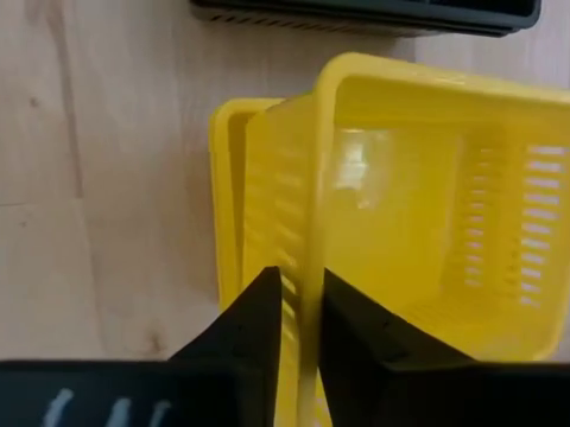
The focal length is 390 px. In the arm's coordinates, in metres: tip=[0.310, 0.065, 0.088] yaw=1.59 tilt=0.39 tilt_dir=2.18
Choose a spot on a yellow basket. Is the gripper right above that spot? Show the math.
Yellow basket: pixel (410, 178)
Where the gripper would land: (217, 226)
Error right in the picture ≈ 0.084 m
Error up in the picture ≈ 0.025 m
Picture right, in the arm's axes = (cos(yaw), sin(yaw)) = (cos(1.59), sin(1.59)) = (-0.019, 1.000)
Picture up, in the arm's axes = (-sin(yaw), cos(yaw)) = (-1.000, -0.019)
Move = error right * picture right + error up * picture up = 0.084 * (-0.019, 1.000) + 0.025 * (-1.000, -0.019) = (-0.027, 0.084) m
Target = tip + move = (0.310, 0.065) + (-0.027, 0.084) = (0.283, 0.149) m
Distance to move = sqrt((-0.027)^2 + 0.084^2) = 0.088 m
Lined up (within 0.02 m)? 0.088 >= 0.02, so no
